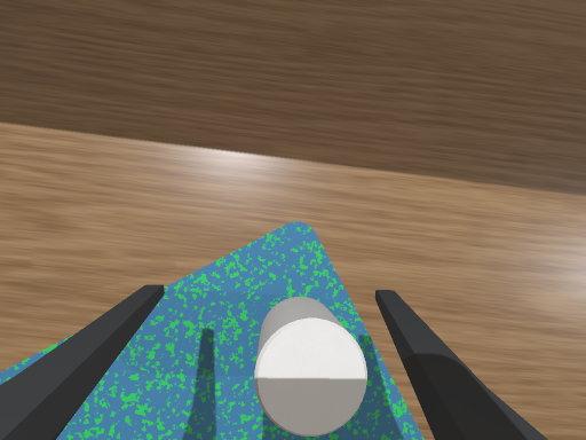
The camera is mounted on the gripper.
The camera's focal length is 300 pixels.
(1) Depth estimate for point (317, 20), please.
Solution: 19.0 cm
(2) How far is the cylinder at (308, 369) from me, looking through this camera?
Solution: 11.7 cm
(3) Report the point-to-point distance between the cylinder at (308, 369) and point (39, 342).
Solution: 15.0 cm
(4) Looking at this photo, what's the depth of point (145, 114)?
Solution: 17.8 cm
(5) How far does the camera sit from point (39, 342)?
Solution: 16.3 cm
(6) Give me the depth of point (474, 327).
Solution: 17.9 cm
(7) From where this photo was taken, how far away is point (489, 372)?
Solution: 17.8 cm
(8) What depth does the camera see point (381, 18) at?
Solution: 19.3 cm
